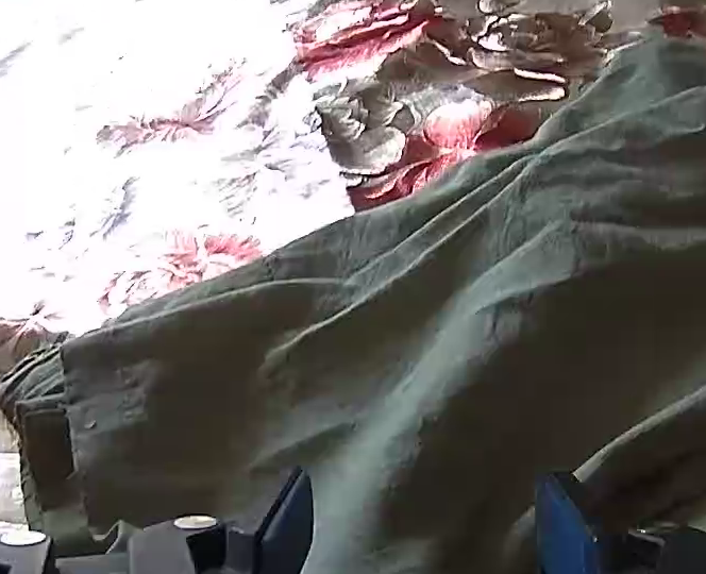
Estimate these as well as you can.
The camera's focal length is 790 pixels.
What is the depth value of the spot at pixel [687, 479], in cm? Maybe 17.5cm.
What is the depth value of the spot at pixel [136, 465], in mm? 210mm.
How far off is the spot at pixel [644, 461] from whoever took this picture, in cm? Maybe 17.7cm.
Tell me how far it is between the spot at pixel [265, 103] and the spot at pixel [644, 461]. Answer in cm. Straight line: 30.2cm.
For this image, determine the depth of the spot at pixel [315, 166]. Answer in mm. About 358mm.
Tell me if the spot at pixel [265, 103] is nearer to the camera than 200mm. nope
